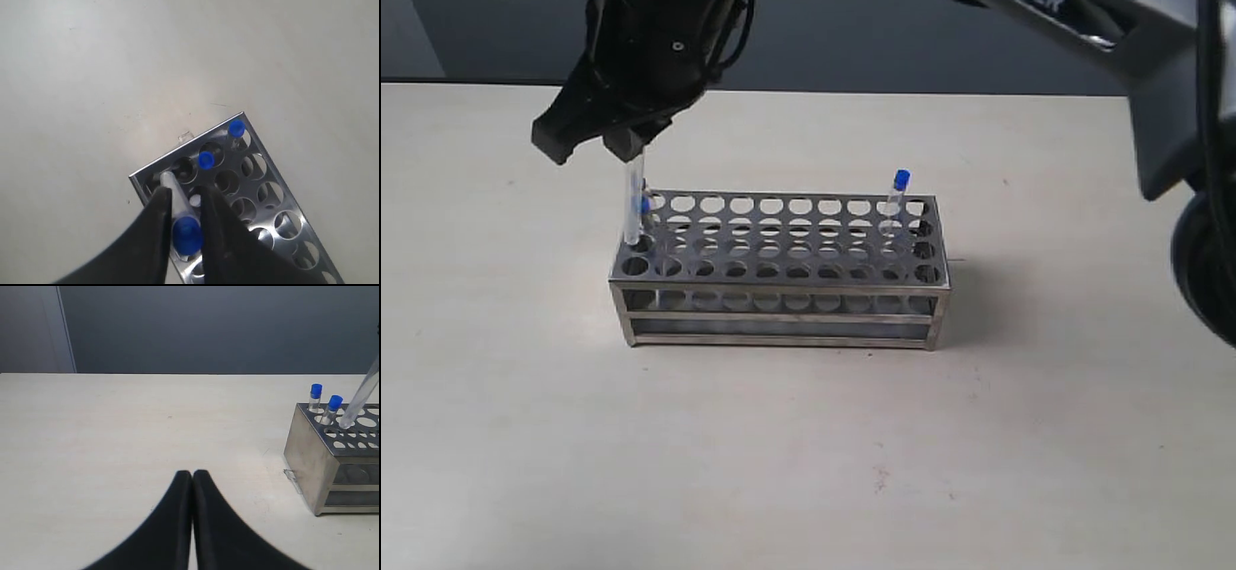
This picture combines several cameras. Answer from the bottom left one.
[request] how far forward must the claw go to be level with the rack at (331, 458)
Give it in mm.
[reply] Approx. 173 millimeters.
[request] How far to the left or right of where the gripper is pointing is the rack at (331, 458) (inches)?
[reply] Approximately 5.9 inches to the right.
